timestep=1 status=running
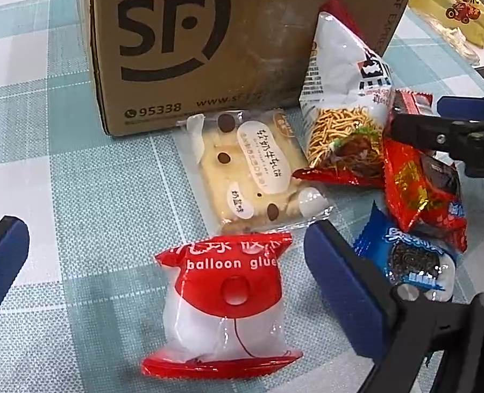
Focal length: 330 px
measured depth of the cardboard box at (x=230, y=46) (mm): 189
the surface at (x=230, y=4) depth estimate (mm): 163
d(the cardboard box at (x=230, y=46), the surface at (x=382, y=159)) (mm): 135
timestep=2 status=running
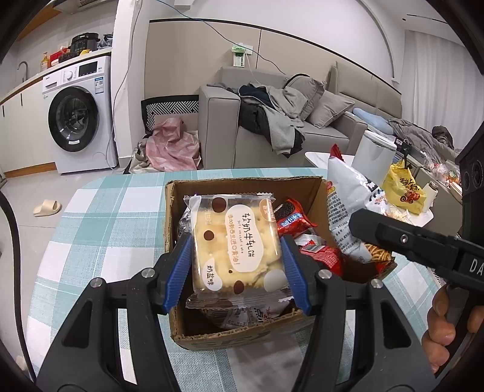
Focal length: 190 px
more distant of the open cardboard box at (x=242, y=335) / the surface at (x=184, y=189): surface at (x=184, y=189)
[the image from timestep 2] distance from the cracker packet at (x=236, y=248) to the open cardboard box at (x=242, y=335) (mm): 71
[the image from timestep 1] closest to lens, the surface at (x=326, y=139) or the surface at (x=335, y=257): surface at (x=335, y=257)
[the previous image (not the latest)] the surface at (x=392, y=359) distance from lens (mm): 59
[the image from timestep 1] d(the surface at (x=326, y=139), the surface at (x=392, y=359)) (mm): 153
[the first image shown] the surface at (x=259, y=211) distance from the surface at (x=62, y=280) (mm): 124
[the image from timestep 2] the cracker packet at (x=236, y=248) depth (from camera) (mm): 116
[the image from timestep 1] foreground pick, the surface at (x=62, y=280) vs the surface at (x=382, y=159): surface at (x=62, y=280)
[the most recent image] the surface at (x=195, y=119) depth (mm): 2097
